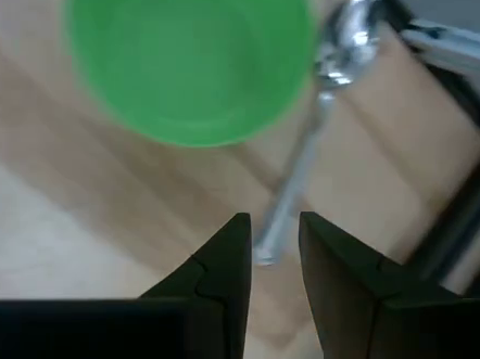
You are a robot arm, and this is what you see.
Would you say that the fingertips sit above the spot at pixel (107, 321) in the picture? yes
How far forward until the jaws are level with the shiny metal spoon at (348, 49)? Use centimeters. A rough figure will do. approx. 13 cm
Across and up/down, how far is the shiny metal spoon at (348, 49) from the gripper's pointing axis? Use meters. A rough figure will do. 0.05 m to the right and 0.05 m up
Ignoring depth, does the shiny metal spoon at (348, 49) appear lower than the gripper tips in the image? no
